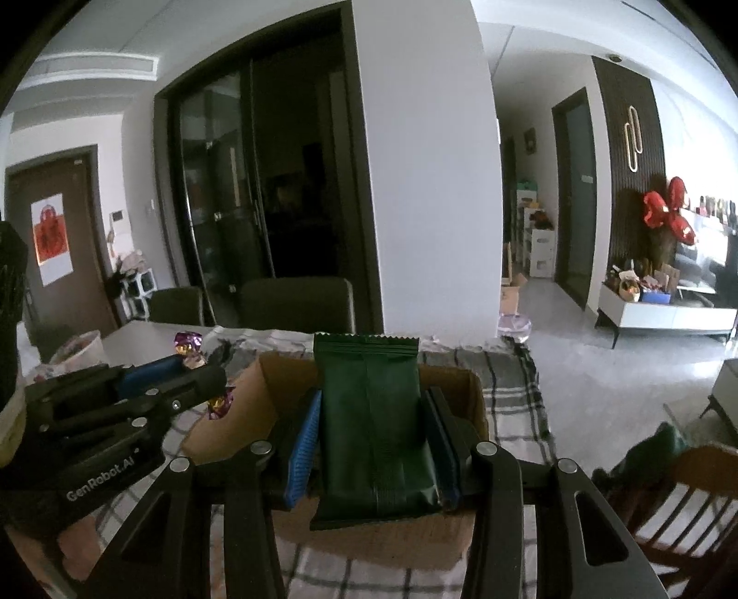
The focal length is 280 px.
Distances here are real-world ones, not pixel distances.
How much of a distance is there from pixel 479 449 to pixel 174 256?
7.303ft

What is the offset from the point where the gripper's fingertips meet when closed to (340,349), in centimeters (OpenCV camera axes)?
(-1.6, -2.2, 0.1)

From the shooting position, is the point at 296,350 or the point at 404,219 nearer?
the point at 296,350

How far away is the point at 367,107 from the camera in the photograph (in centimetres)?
103.3

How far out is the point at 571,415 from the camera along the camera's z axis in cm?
114.4

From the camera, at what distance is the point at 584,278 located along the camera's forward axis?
2226mm

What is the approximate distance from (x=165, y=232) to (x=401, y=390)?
2.19 meters

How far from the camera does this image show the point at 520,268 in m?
3.12

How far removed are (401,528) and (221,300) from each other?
2.08m

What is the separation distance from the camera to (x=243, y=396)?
266 mm

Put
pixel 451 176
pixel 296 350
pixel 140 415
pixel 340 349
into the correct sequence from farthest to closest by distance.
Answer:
pixel 451 176 → pixel 296 350 → pixel 340 349 → pixel 140 415

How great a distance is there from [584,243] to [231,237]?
119.63 inches

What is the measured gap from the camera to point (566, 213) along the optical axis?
2500 mm

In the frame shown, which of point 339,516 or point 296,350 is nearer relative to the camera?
point 339,516

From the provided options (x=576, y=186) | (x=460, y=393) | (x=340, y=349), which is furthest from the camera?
(x=576, y=186)

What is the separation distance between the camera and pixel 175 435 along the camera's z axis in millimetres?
366

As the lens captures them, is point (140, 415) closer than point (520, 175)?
Yes

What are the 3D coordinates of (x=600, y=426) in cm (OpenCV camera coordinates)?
(114.6, 55.2, 101.8)

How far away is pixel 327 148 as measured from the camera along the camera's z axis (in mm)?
1350

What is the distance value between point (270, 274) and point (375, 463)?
1732 millimetres

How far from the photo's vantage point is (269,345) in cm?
63.2

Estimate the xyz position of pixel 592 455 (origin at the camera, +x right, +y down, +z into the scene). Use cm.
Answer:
(100.2, 63.1, 89.4)

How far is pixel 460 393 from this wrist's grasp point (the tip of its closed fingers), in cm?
15.0

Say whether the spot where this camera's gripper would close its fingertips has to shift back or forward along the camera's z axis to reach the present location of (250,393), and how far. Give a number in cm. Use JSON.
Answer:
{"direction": "forward", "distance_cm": 15.0}

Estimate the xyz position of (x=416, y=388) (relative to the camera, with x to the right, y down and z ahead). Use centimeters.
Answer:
(1.9, 3.1, 12.0)

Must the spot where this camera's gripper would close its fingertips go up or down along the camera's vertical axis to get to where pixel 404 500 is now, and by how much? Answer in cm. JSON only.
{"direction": "down", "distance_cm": 3.1}

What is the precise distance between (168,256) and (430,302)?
1.84m
